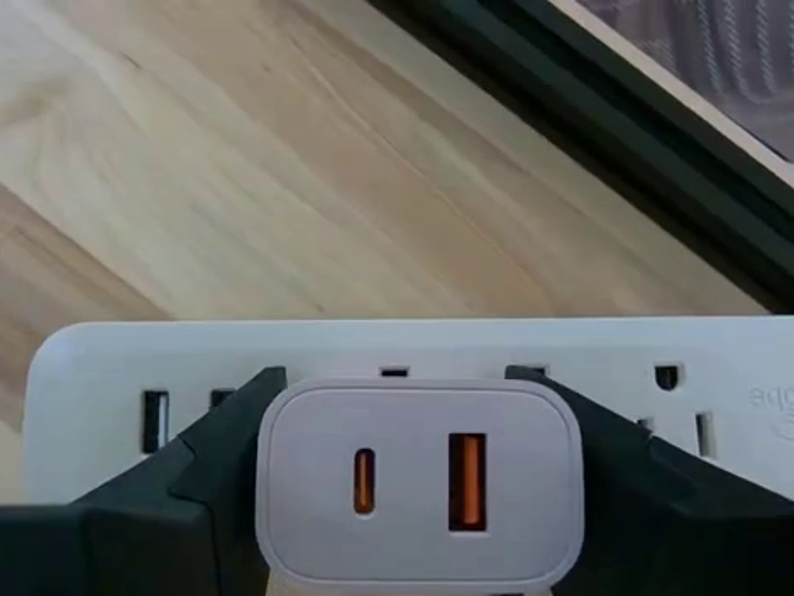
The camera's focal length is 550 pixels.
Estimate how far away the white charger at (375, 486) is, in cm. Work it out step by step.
Actual size: about 4.2 cm
Endpoints: (256, 486), (583, 486)
Apparent size = 583 - 256 = 327 px
Depth = focal length * actual size / apparent size = 550 * 4.2 / 327 = 7.1 cm
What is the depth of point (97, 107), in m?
0.123
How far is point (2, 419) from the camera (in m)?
0.118
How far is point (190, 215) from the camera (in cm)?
12.4
